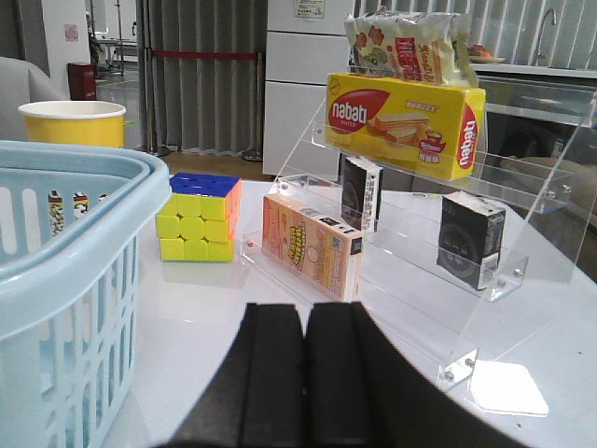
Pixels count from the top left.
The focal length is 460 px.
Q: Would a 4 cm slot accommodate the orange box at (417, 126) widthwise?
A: no
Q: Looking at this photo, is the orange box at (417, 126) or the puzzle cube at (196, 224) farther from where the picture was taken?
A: The puzzle cube lies farther out.
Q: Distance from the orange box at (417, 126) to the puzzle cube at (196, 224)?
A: It comes to 28.3 cm.
